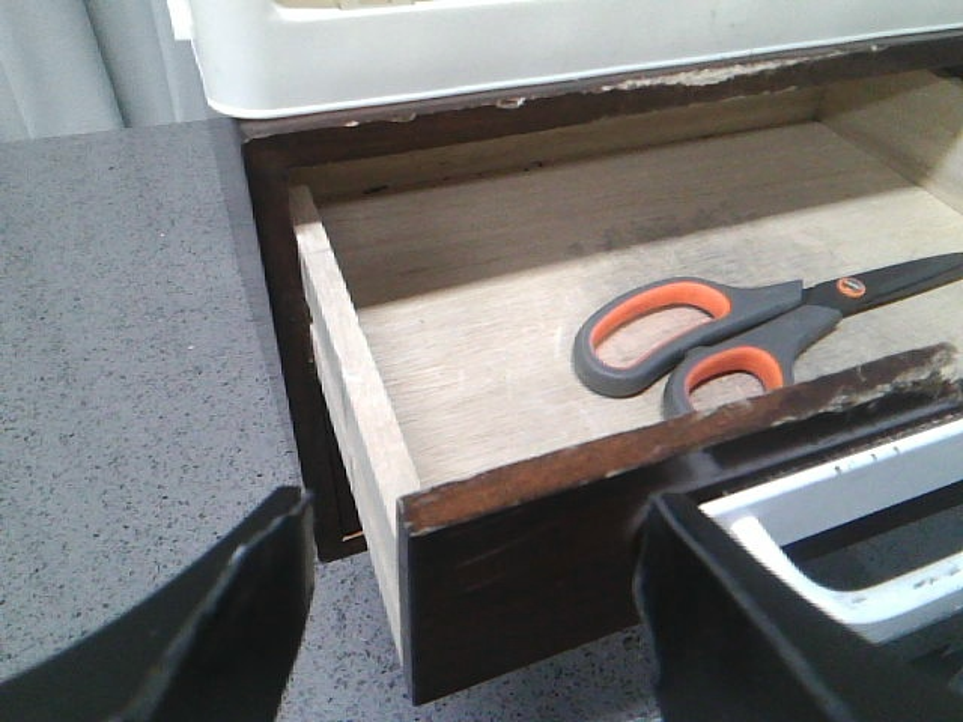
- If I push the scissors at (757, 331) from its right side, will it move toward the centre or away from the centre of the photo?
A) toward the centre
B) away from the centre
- A
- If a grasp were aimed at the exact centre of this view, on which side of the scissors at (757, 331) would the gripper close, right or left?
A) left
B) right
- A
